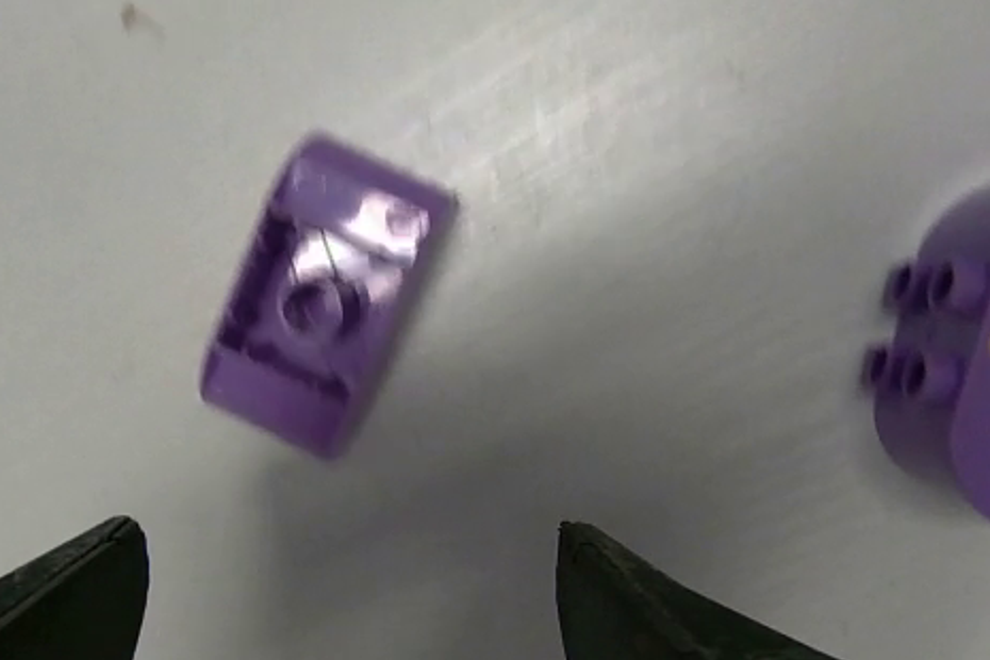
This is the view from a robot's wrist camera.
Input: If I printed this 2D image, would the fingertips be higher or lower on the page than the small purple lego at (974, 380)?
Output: Lower.
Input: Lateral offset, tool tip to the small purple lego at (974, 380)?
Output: Right by 10.4 centimetres.
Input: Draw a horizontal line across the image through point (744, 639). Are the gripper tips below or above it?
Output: Above.
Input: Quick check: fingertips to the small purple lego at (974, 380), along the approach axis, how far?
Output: 1.5 centimetres.
